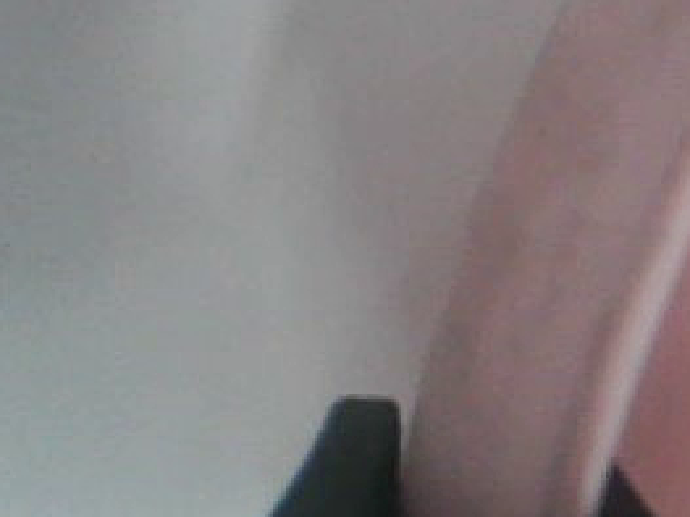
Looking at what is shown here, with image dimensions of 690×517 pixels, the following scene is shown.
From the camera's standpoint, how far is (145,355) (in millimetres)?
171

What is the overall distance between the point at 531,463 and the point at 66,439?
97 mm

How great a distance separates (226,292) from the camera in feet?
0.577

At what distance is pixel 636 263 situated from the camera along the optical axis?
0.260 ft

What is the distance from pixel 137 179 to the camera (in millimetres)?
165

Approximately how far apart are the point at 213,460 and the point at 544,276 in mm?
104

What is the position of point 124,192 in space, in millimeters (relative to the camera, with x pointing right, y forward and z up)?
(-27, 164, 8)

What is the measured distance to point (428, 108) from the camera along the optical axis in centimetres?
18.8

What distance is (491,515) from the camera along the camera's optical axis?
3.37 inches

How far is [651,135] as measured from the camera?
0.265 feet

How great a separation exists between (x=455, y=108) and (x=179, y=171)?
45 millimetres

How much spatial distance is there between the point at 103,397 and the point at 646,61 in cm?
10.4

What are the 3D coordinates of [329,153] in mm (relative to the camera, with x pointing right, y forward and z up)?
(-2, 180, 14)

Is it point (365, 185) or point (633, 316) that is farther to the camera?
point (365, 185)

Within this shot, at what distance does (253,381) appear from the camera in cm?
18.2

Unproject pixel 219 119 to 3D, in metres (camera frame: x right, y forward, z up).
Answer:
(-0.016, 0.169, 0.018)

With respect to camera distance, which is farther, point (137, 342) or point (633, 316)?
point (137, 342)

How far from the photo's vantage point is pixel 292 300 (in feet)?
0.598

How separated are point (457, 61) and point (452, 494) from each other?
0.361 feet

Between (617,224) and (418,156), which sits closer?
(617,224)

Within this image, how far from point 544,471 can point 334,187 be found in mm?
102
